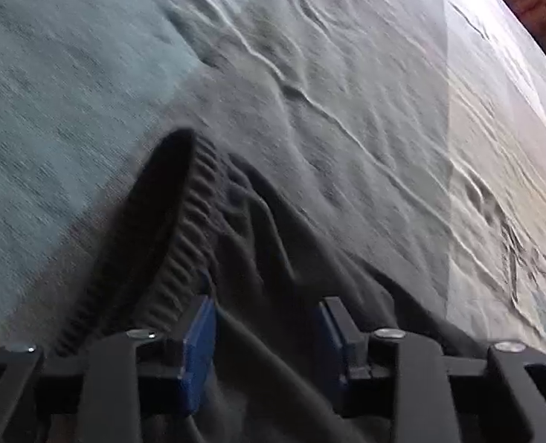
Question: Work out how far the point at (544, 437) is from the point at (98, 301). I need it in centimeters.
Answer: 17.2 centimeters

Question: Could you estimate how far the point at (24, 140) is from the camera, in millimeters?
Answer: 209 millimeters

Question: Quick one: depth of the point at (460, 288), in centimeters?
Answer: 40.4 centimeters

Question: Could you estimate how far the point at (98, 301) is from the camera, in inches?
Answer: 8.0 inches

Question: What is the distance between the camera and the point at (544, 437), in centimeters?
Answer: 6.5 centimeters

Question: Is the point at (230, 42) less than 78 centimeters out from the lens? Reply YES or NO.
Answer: YES

